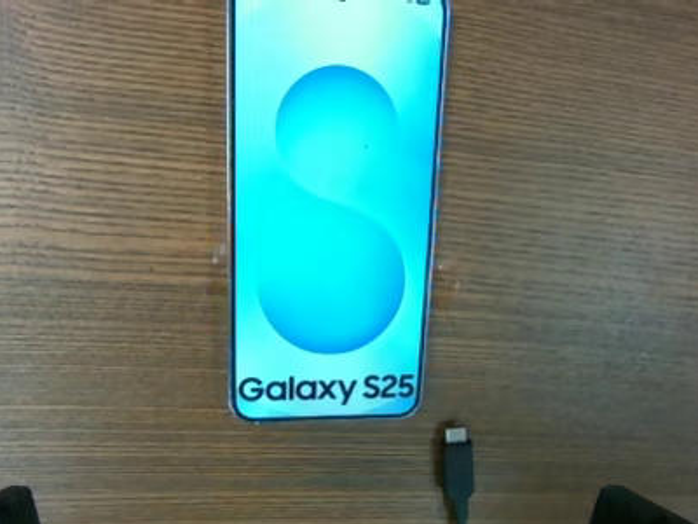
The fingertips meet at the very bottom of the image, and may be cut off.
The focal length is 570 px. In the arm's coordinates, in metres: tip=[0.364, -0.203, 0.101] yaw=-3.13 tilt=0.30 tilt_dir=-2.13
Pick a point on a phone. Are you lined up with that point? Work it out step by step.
Phone: at (335, 60)
Going straight down, the gripper lands at: (265, 353)
Gap right in the image ~ 0.023 m
Gap up in the image ~ 0.096 m
Image right, in the arm's axes = (cos(yaw), sin(yaw)) = (cos(-3.13), sin(-3.13)) = (-1.000, -0.012)
Image up, in the arm's axes = (-sin(yaw), cos(yaw)) = (0.012, -1.000)
Move = gap right * image right + gap up * image up = 0.023 * (-1.000, -0.012) + 0.096 * (0.012, -1.000) = (-0.022, -0.096) m
New position = tip + move = (0.364, -0.203) + (-0.022, -0.096) = (0.342, -0.299) m
Distance to move = sqrt((-0.022)**2 + (-0.096)**2) = 0.098 m
Lined up (within 0.02 m)? 0.098 >= 0.02, so no
